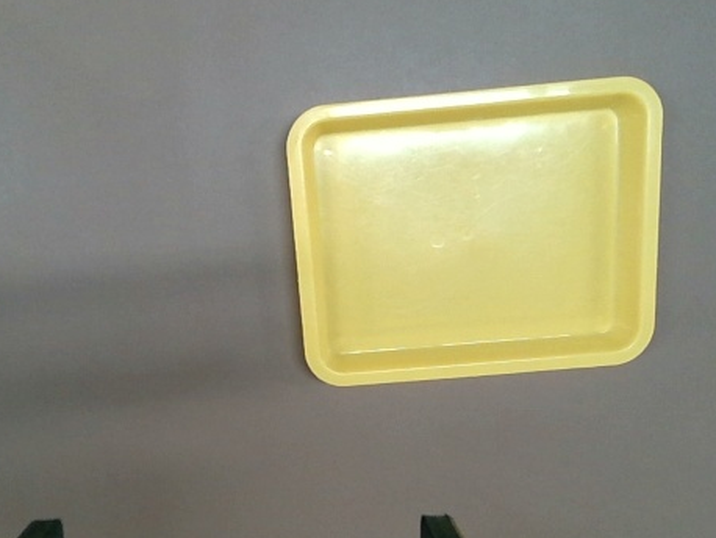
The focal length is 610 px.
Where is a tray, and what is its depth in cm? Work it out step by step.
Location: (476, 227)
Endpoints: (295, 248), (656, 217)
Apparent size = sqrt((656 - 295)^2 + (248 - 217)^2) = 362 px
Actual size: about 33.2 cm
Depth = focal length * actual size / apparent size = 610 * 33.2 / 362 = 55.9 cm
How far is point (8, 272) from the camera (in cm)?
60.5
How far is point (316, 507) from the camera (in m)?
0.649
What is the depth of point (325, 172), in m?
0.574
